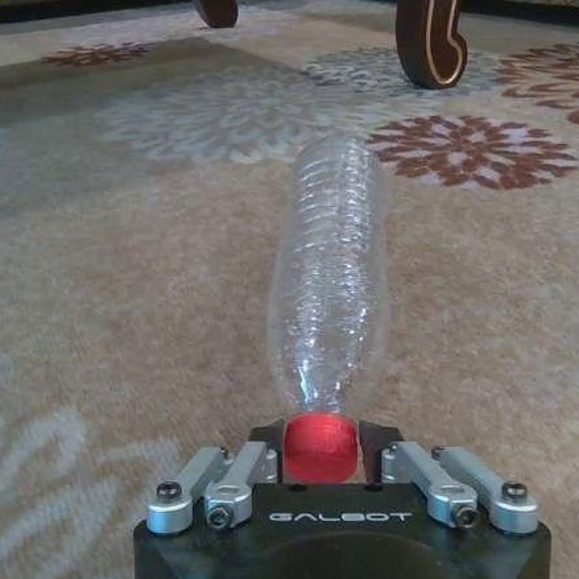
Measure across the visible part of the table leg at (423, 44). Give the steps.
Real span ≈ 10.0 cm
Edge pixels: (396, 44), (466, 44)
Span in the image = 466 − 396 = 70 px
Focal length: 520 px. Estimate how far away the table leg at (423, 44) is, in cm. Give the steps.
Depth = focal length × real span / span in the image = 520 × 10.0 / 70 = 74.3 cm
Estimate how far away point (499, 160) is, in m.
0.51
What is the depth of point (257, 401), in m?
0.27
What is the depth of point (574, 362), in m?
0.29
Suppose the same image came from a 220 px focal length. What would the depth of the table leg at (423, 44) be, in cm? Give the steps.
Depth = focal length × real span / span in the image = 220 × 10.0 / 70 = 31.4 cm
